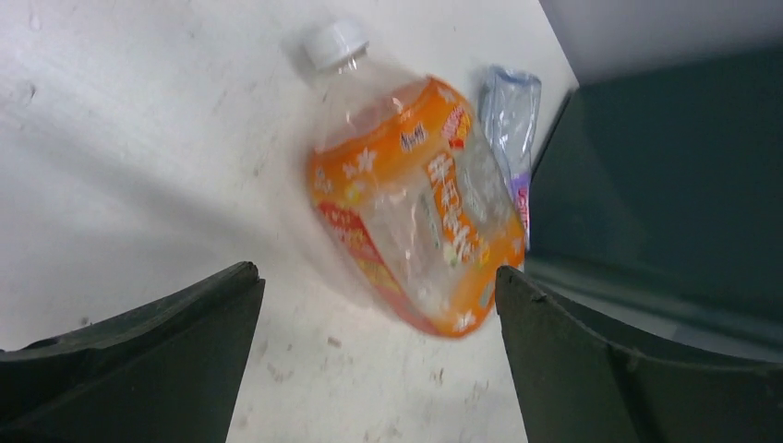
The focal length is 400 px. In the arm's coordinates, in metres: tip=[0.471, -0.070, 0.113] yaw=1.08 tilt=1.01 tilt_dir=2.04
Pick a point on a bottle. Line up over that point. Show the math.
Bottle: at (412, 202)
Going straight down, the gripper lands at: (259, 239)
Gap right in the image ≈ 0.055 m
Gap up in the image ≈ 0.022 m
Image right, in the arm's axes = (cos(yaw), sin(yaw)) = (cos(1.08), sin(1.08)) = (0.471, 0.882)
Image up, in the arm's axes = (-sin(yaw), cos(yaw)) = (-0.882, 0.471)
Move = gap right × image right + gap up × image up = 0.055 × (0.471, 0.882) + 0.022 × (-0.882, 0.471) = (0.007, 0.059) m
New position = tip + move = (0.471, -0.070) + (0.007, 0.059) = (0.478, -0.011) m
Distance to move = √(0.007² + 0.059²) = 0.059 m
Lined up before moving (within 0.02 m)? 0.059 ≥ 0.02, so no
